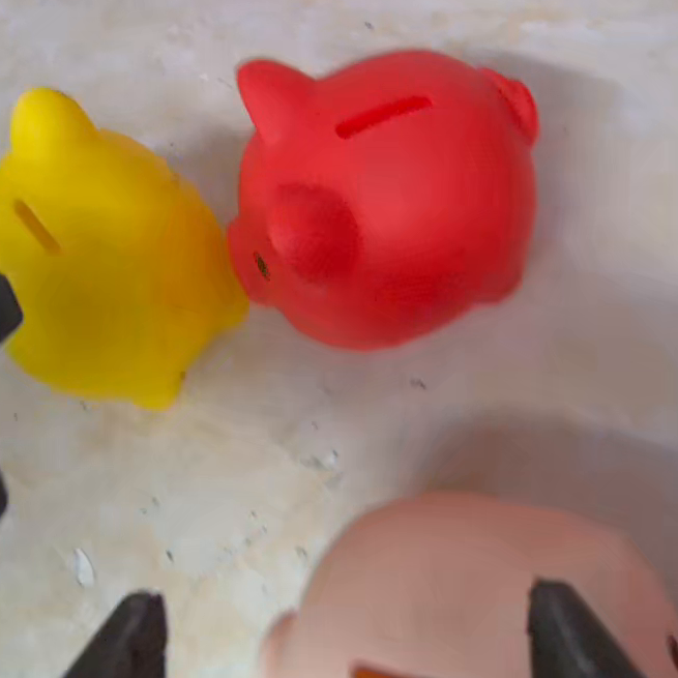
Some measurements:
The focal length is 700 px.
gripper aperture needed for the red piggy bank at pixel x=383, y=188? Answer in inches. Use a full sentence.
A gripper closing on the red piggy bank at pixel x=383, y=188 needs an opening of about 4.2 inches.

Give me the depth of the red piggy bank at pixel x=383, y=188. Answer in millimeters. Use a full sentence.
The red piggy bank at pixel x=383, y=188 is at a depth of 233 millimeters.

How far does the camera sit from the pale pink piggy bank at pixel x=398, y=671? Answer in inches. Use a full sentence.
The camera is separated from the pale pink piggy bank at pixel x=398, y=671 by 6.8 inches.

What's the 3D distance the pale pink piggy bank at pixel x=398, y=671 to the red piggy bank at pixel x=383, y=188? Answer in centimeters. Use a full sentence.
A straight line from the pale pink piggy bank at pixel x=398, y=671 to the red piggy bank at pixel x=383, y=188 would be 13.2 centimeters long.

